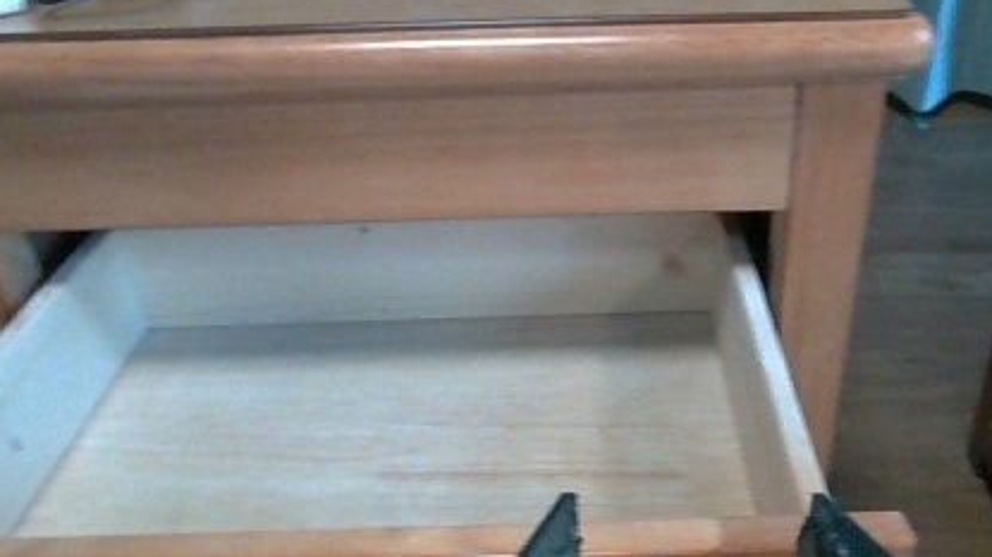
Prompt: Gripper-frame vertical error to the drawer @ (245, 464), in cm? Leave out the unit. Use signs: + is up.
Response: -23

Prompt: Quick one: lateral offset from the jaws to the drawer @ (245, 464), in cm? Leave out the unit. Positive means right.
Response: -18

